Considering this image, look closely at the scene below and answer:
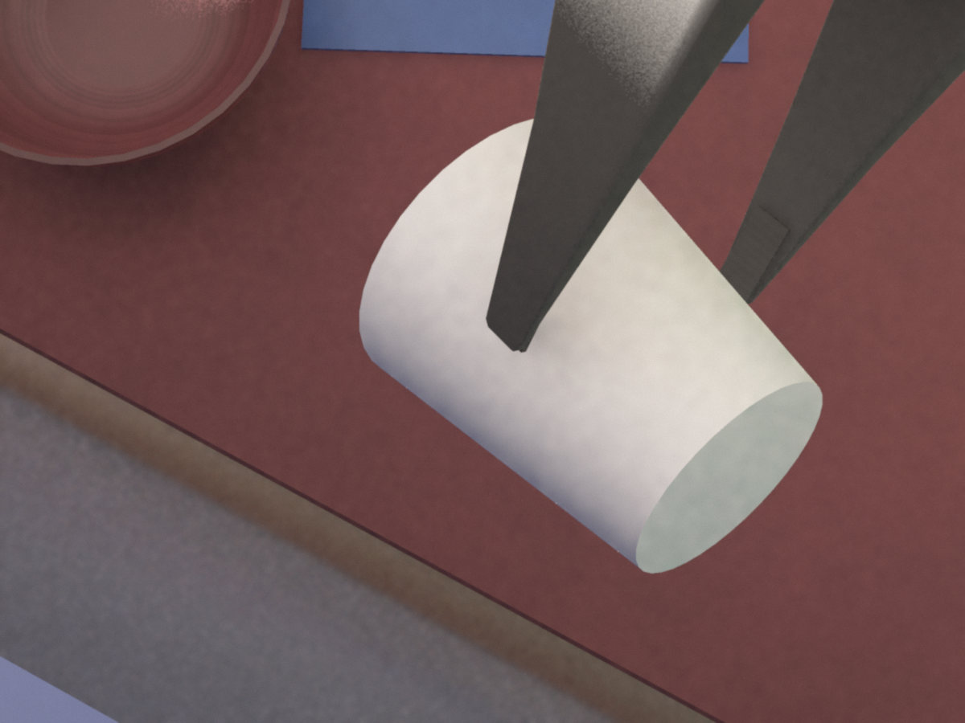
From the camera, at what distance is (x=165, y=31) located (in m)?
0.63

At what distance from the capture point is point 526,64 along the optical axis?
2.086ft

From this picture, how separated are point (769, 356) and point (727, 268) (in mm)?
64

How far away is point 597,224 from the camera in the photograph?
300mm

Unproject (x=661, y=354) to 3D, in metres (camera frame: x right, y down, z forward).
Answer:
(0.042, -0.002, 0.330)

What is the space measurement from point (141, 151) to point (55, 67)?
95 millimetres

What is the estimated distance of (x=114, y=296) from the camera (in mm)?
623

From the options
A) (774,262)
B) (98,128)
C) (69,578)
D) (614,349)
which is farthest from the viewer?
(98,128)

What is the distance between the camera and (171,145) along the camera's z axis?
572mm

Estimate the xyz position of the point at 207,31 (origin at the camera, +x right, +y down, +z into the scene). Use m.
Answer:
(-0.124, -0.149, 0.633)

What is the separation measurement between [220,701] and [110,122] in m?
0.44

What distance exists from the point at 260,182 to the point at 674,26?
38.9 cm

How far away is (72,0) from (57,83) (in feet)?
0.13

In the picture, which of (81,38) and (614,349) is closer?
(614,349)

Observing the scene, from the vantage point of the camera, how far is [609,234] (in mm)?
347

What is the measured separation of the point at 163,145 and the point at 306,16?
0.358ft

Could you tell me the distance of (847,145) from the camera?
365 millimetres

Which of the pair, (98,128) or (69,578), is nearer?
(69,578)

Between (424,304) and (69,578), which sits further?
(424,304)

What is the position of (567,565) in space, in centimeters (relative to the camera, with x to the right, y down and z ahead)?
(3.7, 8.9, 60.7)

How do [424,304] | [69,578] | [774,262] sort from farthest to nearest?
[774,262]
[424,304]
[69,578]

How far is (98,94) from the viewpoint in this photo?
62.9cm

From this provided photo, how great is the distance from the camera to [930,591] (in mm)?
606
